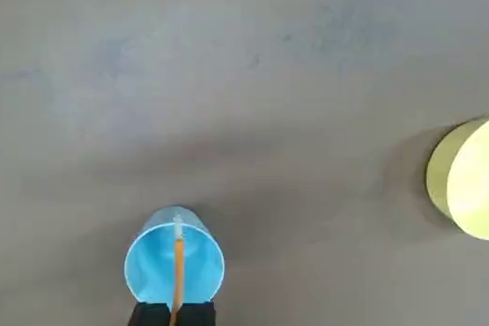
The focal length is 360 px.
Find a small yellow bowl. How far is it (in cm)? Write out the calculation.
Pixel: (464, 179)
Edges: (457, 126), (457, 227)
Apparent size = 227 - 126 = 101 px
Real size ~ 9.5 cm
Distance = focal length * real size / apparent size = 360 * 9.5 / 101 = 33.9 cm
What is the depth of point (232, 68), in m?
0.314
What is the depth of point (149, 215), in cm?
34.5
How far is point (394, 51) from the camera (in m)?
0.321
